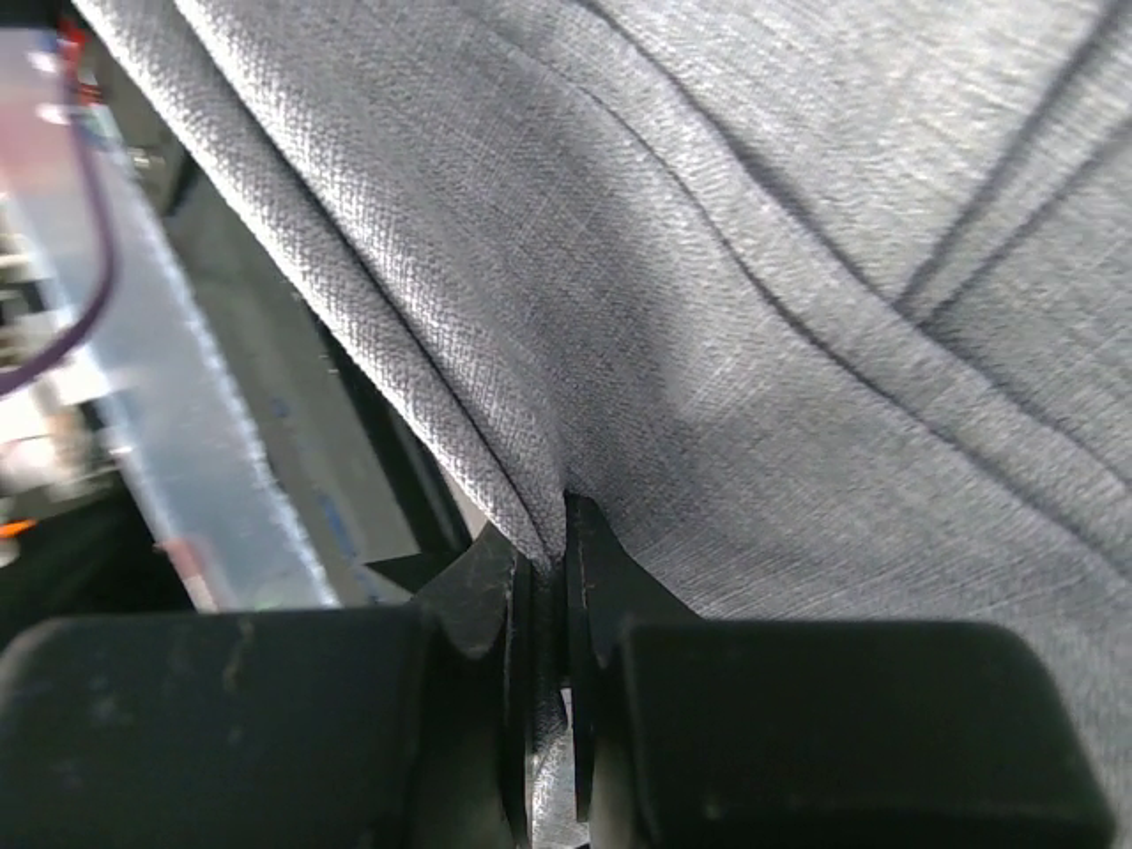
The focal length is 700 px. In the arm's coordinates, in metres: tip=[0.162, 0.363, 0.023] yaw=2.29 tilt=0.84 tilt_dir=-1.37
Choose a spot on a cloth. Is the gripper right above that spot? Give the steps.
Cloth: pixel (761, 275)
Where the gripper would land: (593, 485)
Gap right in the picture ~ 0.038 m
Gap up in the picture ~ 0.058 m
Picture right, in the arm's axes = (cos(yaw), sin(yaw)) = (cos(2.29), sin(2.29)) = (-0.659, 0.752)
Picture up, in the arm's axes = (-sin(yaw), cos(yaw)) = (-0.752, -0.659)
Move = gap right * picture right + gap up * picture up = 0.038 * (-0.659, 0.752) + 0.058 * (-0.752, -0.659) = (-0.069, -0.010) m
Target = tip + move = (0.162, 0.363) + (-0.069, -0.010) = (0.093, 0.353) m
Distance to move = sqrt((-0.069)**2 + (-0.010)**2) = 0.070 m
Lined up (within 0.02 m)? 0.070 >= 0.02, so no
